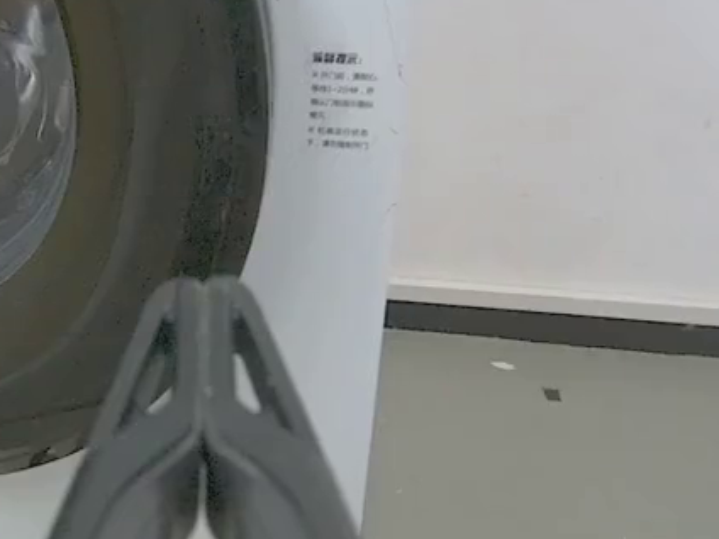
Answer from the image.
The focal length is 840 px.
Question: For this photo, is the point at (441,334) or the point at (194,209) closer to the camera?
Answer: point at (194,209)

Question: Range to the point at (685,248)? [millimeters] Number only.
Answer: 996

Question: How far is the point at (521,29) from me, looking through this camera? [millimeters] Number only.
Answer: 876

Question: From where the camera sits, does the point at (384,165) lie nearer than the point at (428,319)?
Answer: yes

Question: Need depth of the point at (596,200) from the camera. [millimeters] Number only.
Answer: 970

